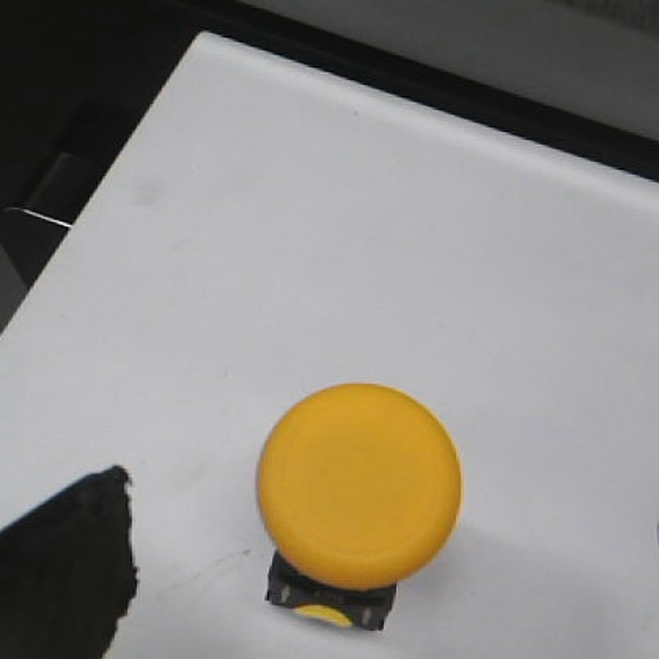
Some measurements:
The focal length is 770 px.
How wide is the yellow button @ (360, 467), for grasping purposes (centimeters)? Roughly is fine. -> about 4 cm
